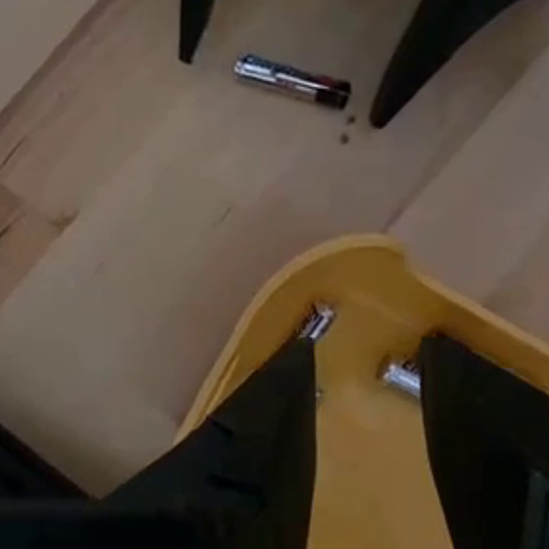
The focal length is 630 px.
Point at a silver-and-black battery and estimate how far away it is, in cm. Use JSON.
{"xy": [289, 79], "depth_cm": 23.1}
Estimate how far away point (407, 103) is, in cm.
21.7
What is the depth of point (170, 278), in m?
0.236
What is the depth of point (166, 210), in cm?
23.4
